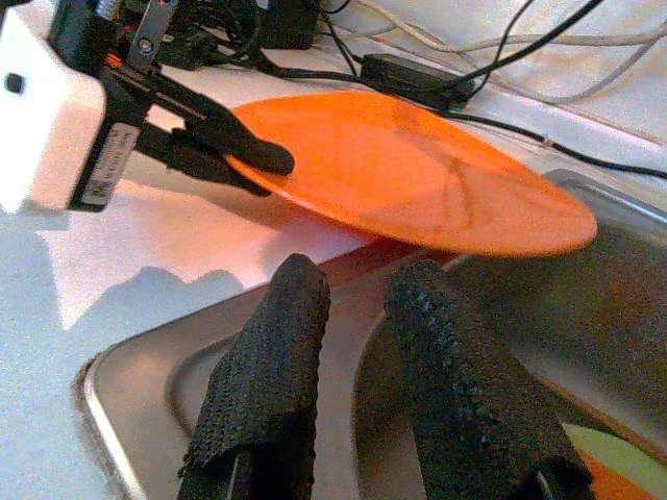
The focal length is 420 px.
The camera is separated from pixel (71,298) by 167 mm.
Pixel (230,203) sits 237 mm from the camera.
Of pixel (99,350) and pixel (35,50), the one nearer the lens is pixel (35,50).
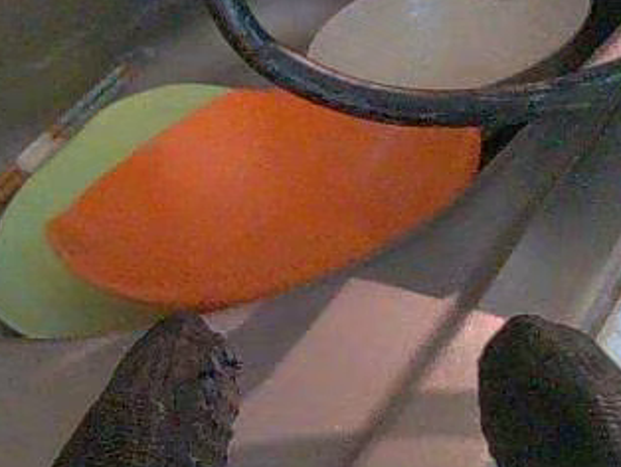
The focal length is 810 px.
The camera is separated from pixel (370,331) by 143 mm.
Pixel (382,272) sits 154 mm from the camera.
Of pixel (50,145) and pixel (331,353), the one nearer the lens is pixel (331,353).
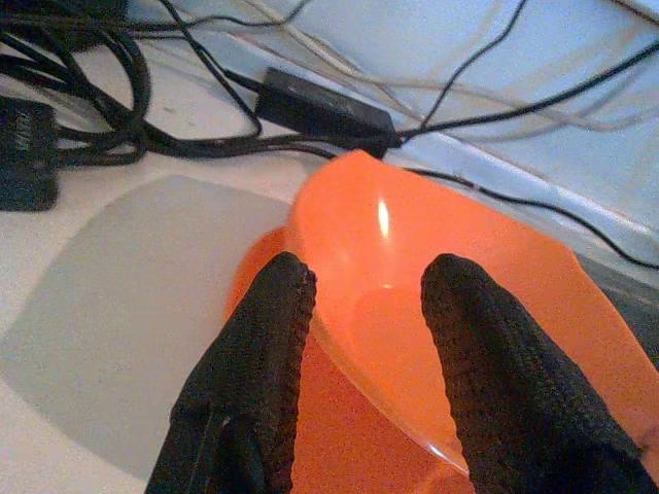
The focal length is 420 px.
The camera is separated from pixel (94,455) by 137 mm.
Pixel (148,150) sits 263 mm from the camera.
Of pixel (166,113) and pixel (431,281), the one nearer the lens is pixel (431,281).
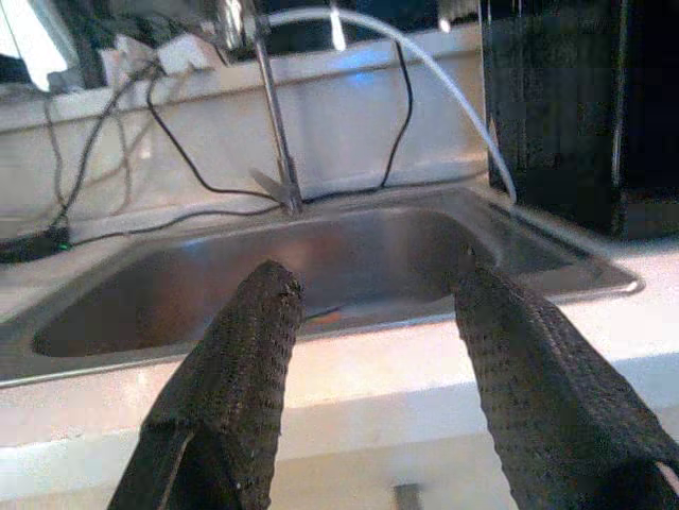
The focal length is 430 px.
The camera is separated from pixel (640,216) by 351 mm.
Pixel (199,196) sits 732 mm from the camera.
Of pixel (77,241) and pixel (196,396), the one nearer the lens is pixel (196,396).
